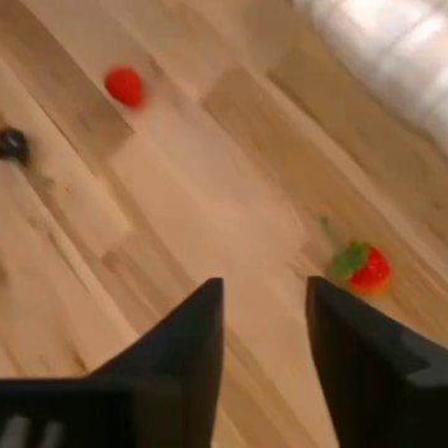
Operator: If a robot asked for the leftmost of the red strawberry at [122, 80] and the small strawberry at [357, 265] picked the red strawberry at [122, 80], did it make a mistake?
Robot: no
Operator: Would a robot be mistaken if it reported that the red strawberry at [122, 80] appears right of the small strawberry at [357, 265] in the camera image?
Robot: yes
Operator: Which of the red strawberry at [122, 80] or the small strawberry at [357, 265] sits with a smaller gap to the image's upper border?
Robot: the red strawberry
